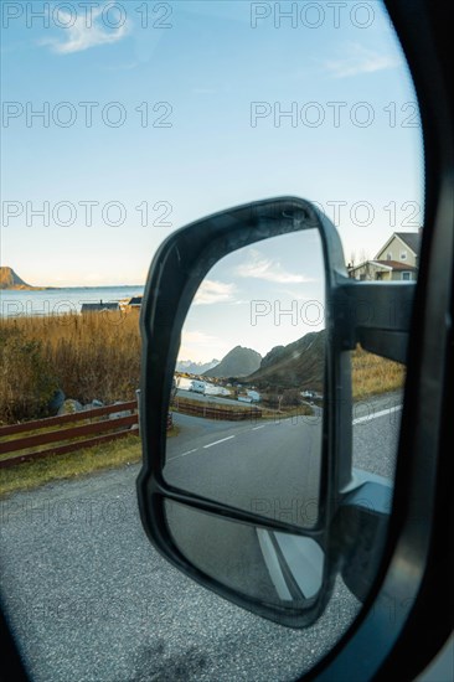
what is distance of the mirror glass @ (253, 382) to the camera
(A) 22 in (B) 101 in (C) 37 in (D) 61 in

(C) 37 in

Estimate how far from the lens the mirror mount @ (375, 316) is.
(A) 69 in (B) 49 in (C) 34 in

(C) 34 in

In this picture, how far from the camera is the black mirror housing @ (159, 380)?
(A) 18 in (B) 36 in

(B) 36 in

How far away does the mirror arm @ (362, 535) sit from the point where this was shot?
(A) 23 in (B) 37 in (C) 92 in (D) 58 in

(B) 37 in

